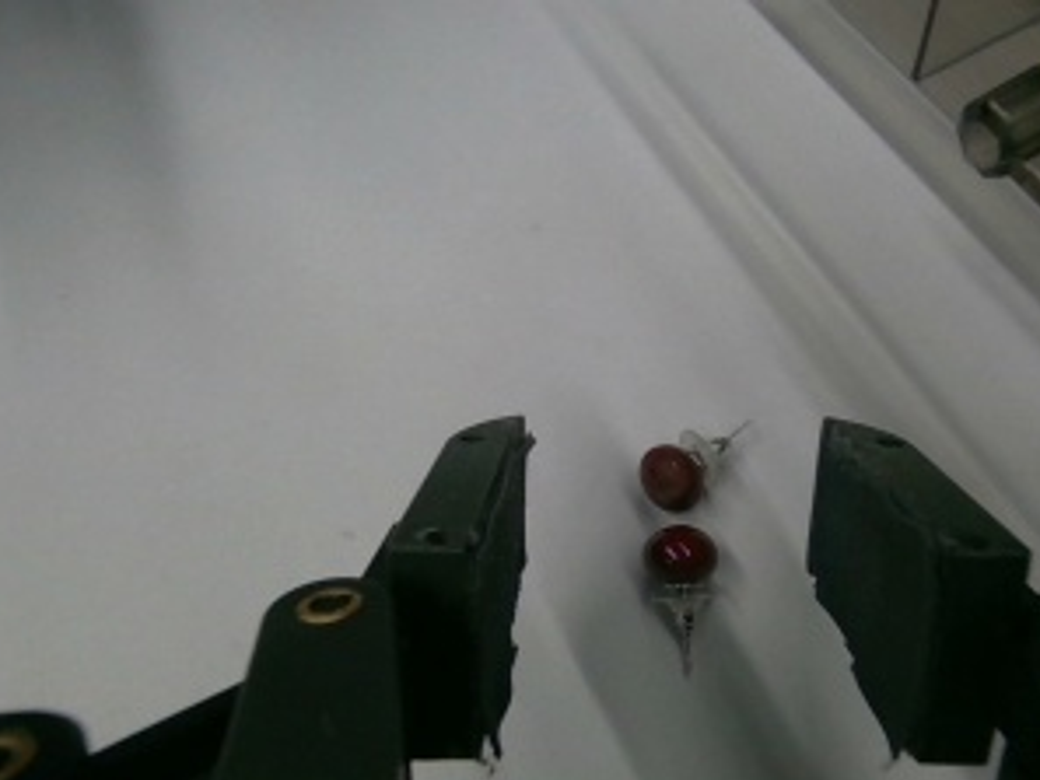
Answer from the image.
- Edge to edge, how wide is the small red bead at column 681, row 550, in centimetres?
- 1.1 centimetres
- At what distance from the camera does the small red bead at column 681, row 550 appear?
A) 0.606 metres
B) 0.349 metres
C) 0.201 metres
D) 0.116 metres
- D) 0.116 metres
